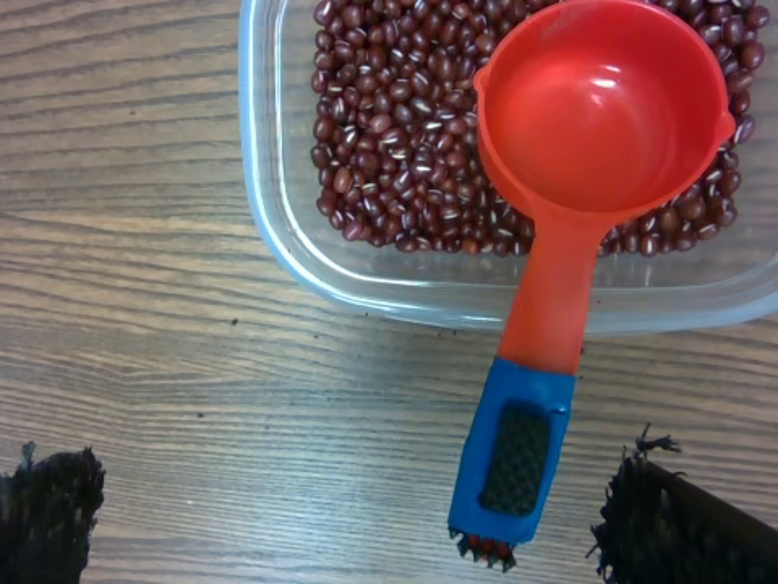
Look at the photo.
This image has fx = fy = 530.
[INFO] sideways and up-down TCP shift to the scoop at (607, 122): 7.4 centimetres to the right, 5.1 centimetres up
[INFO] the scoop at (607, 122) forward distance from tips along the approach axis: 9.3 centimetres
